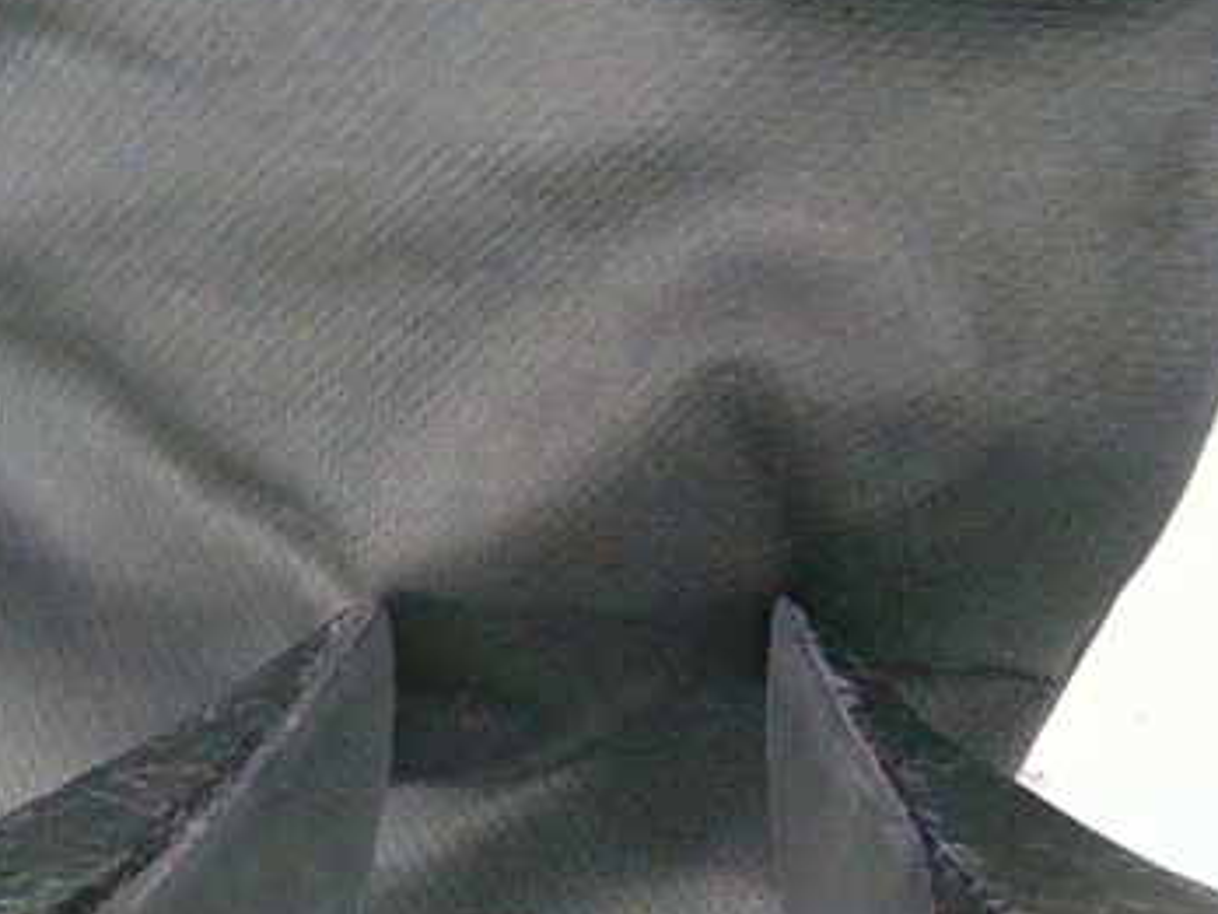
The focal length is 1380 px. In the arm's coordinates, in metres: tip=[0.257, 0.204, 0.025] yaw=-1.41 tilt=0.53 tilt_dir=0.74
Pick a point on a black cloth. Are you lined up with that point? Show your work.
Black cloth: pixel (575, 148)
Going straight down, the gripper lands at: (573, 643)
Gap right in the picture ≈ 0.004 m
Gap up in the picture ≈ 0.055 m
Picture right, in the arm's axes = (cos(yaw), sin(yaw)) = (cos(-1.41), sin(-1.41)) = (0.160, -0.987)
Picture up, in the arm's axes = (-sin(yaw), cos(yaw)) = (0.987, 0.160)
Move = gap right · picture right + gap up · picture up = 0.004 · (0.160, -0.987) + 0.055 · (0.987, 0.160) = (0.055, 0.005) m
New position = tip + move = (0.257, 0.204) + (0.055, 0.005) = (0.312, 0.209) m
Distance to move = √(0.055² + 0.005²) = 0.055 m
Lined up (within 0.02 m)? 0.055 ≥ 0.02, so no
